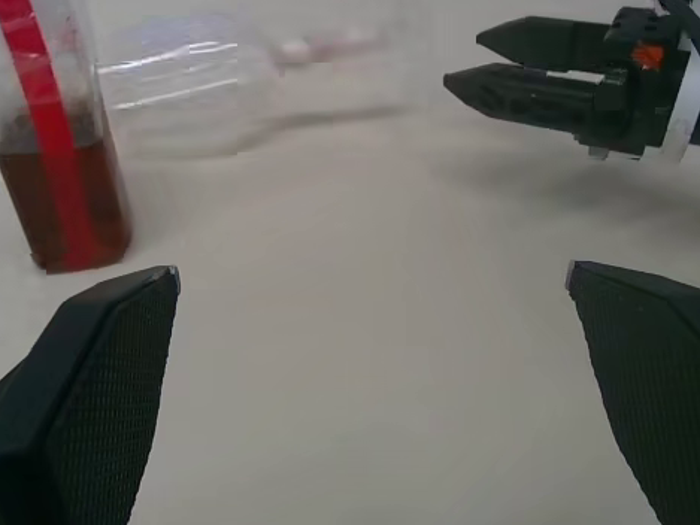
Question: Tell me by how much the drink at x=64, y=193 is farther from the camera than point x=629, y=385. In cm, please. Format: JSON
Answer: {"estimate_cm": 14.1}

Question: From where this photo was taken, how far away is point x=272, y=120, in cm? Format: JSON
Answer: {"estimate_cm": 34.7}

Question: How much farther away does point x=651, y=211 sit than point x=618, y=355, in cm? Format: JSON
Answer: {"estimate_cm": 21.7}

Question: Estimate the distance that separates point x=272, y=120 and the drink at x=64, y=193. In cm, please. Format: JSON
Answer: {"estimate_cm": 14.8}

